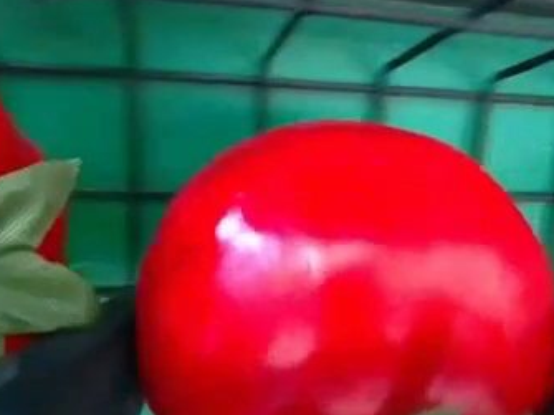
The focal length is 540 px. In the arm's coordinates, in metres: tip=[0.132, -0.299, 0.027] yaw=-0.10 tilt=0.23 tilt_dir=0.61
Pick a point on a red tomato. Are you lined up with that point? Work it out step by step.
Red tomato: pixel (348, 300)
Where the gripper would land: (346, 318)
Gap right in the picture ~ -0.009 m
Gap up in the picture ~ 0.016 m
Picture right, in the arm's axes = (cos(yaw), sin(yaw)) = (cos(-0.10), sin(-0.10)) = (0.995, -0.100)
Picture up, in the arm's axes = (-sin(yaw), cos(yaw)) = (0.100, 0.995)
Move = gap right * picture right + gap up * picture up = -0.009 * (0.995, -0.100) + 0.016 * (0.100, 0.995) = (-0.007, 0.017) m
New position = tip + move = (0.132, -0.299) + (-0.007, 0.017) = (0.125, -0.282) m
Distance to move = sqrt((-0.007)**2 + 0.017**2) = 0.018 m
Lined up (within 0.02 m)? 0.018 < 0.02, so yes
